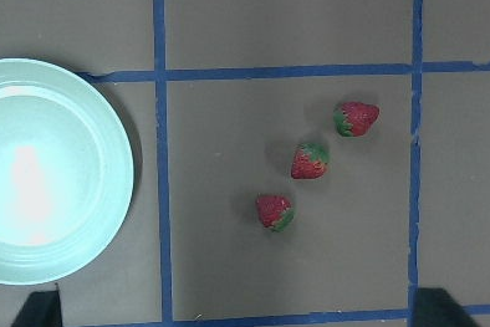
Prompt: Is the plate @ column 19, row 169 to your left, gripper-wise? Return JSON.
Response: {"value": true}

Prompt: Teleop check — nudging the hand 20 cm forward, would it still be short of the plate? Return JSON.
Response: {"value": true}

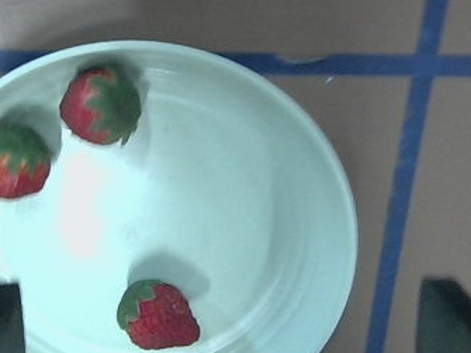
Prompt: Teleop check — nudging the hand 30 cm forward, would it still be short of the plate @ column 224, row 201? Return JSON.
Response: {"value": false}

